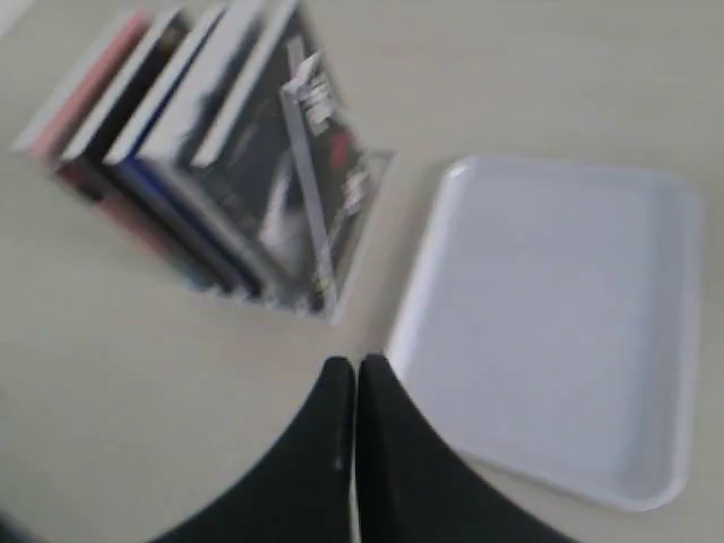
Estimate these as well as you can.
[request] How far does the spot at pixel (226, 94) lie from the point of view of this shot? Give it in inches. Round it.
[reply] Approximately 13 in
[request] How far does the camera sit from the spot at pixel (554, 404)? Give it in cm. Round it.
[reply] Approximately 38 cm
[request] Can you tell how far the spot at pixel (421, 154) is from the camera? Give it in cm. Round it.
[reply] Approximately 54 cm
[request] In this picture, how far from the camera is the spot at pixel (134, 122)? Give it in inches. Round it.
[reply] Approximately 13 in
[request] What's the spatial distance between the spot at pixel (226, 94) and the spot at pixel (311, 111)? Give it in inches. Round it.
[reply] Approximately 4 in
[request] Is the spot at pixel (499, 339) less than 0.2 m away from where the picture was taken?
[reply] No
